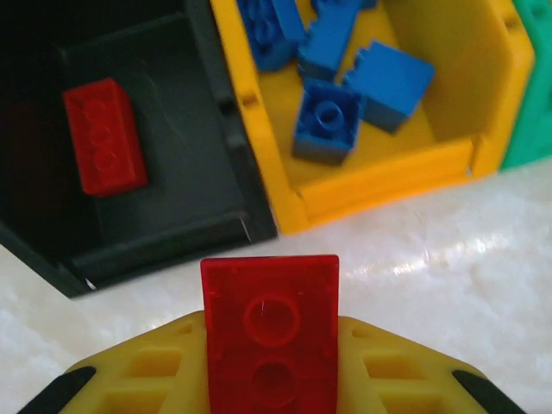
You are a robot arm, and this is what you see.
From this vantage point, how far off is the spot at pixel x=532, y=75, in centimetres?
approximately 14.3 centimetres
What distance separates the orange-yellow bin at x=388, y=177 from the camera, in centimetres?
approximately 17.1 centimetres
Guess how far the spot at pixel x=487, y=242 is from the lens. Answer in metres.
approximately 0.206 metres
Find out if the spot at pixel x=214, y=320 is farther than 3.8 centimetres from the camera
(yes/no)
yes
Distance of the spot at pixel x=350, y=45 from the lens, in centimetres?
approximately 22.1 centimetres
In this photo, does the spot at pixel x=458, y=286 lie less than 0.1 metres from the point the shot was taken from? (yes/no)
no
